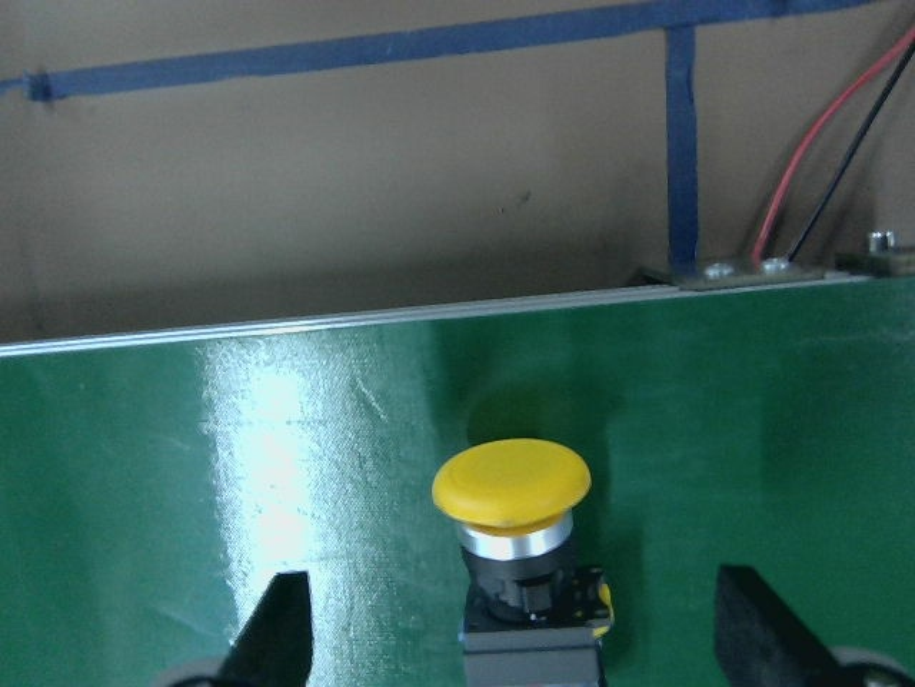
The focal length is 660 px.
est. length of the yellow button (millimetres)	41
depth to the yellow button (millimetres)	170
